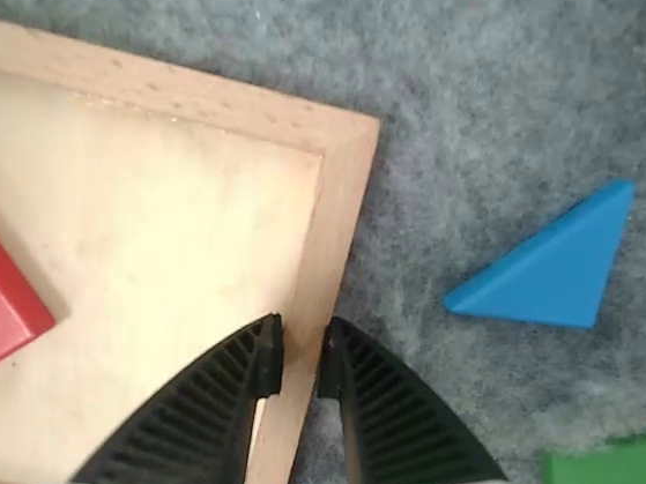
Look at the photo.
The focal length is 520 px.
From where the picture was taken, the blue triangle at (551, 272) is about 11.9 centimetres away.
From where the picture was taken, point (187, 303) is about 12.8 centimetres away.
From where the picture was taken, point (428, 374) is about 13.3 centimetres away.
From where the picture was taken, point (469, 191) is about 12.4 centimetres away.
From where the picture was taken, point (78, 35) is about 11.7 centimetres away.
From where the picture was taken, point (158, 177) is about 12.2 centimetres away.
